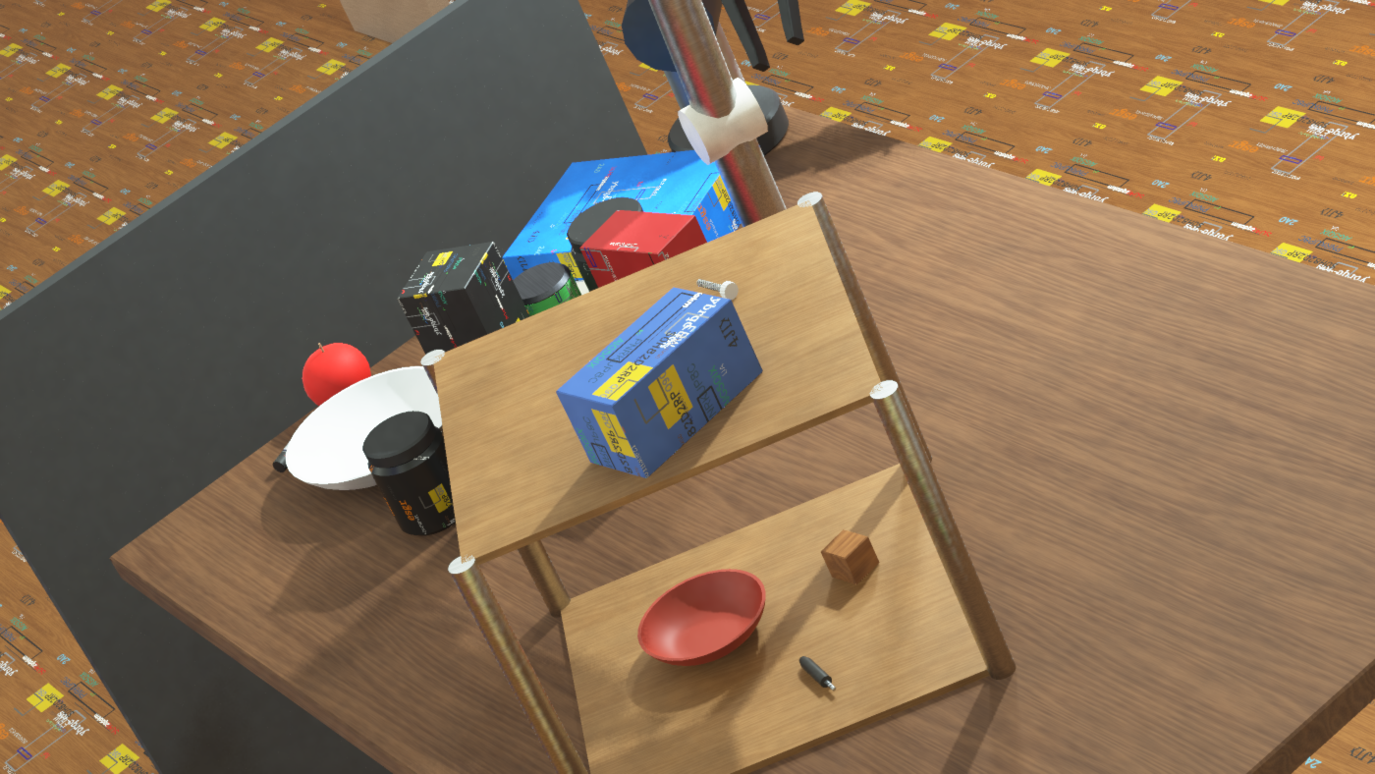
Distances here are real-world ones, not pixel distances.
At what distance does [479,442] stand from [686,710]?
0.926 ft

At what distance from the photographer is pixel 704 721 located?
2498 mm

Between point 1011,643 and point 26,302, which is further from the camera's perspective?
point 26,302

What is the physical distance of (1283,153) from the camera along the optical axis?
4.55m

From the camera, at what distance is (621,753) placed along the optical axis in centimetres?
250.4

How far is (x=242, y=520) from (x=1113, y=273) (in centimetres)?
87.9

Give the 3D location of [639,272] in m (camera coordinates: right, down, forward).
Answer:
(-0.039, -0.093, 2.560)

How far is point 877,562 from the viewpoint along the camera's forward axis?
2580 millimetres

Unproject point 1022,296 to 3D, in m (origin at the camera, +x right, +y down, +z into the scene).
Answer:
(0.304, -0.082, 2.844)

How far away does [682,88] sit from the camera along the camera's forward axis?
3.23 metres

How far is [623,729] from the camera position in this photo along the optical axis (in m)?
2.53

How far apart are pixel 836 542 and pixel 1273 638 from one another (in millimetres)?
403

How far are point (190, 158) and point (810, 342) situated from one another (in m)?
3.82

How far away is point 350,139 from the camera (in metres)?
3.49

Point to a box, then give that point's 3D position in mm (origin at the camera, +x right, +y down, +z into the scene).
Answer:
(660, 381), at (-20, -4, 2295)

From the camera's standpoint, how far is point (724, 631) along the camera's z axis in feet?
8.46

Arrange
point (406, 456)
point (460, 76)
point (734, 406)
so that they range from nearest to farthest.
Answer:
point (734, 406)
point (406, 456)
point (460, 76)

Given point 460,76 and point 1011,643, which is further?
point 460,76

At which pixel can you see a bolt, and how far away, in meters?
(723, 289), 2.461 meters
